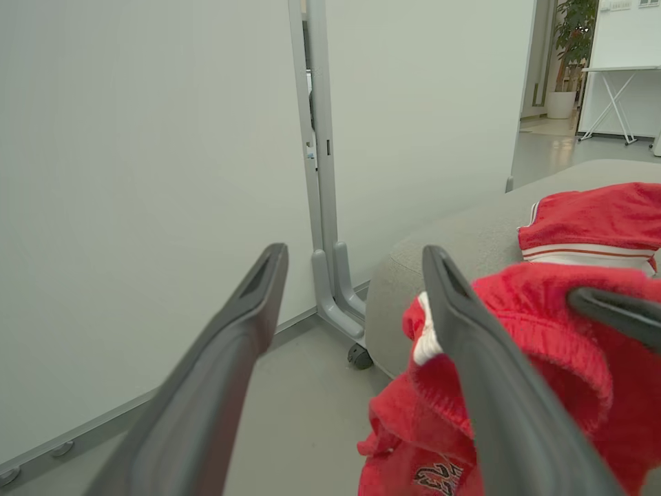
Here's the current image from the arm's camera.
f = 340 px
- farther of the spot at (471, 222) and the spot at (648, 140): The spot at (648, 140)
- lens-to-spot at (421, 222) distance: 1023 mm
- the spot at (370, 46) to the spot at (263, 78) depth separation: 107 mm
